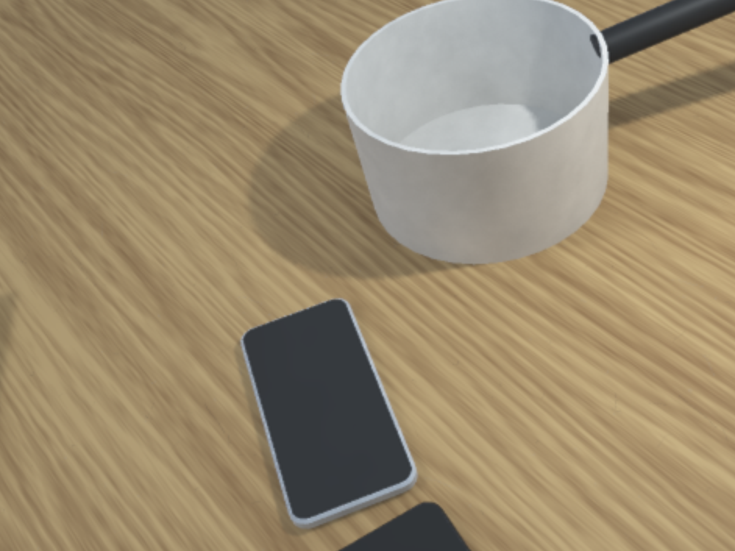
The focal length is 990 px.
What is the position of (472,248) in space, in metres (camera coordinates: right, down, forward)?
(0.067, -0.017, 0.632)

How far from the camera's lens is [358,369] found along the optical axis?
1.940 feet

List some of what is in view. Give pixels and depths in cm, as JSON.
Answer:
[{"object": "phone", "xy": [325, 414], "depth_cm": 57.3}, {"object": "pot", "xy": [515, 92], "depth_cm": 73.3}]

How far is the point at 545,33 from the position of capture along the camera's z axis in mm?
682

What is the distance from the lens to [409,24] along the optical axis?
2.261 feet

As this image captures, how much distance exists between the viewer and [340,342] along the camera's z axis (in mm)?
608

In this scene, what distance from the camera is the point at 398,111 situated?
0.723m

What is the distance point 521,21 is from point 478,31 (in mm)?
33

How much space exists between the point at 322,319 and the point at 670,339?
0.692 ft

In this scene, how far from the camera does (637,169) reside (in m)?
0.673

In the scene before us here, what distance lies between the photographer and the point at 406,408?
22.64 inches

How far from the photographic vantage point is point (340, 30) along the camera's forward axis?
0.866m

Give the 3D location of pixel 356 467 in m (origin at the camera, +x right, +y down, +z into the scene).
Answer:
(-0.006, 0.105, 0.544)
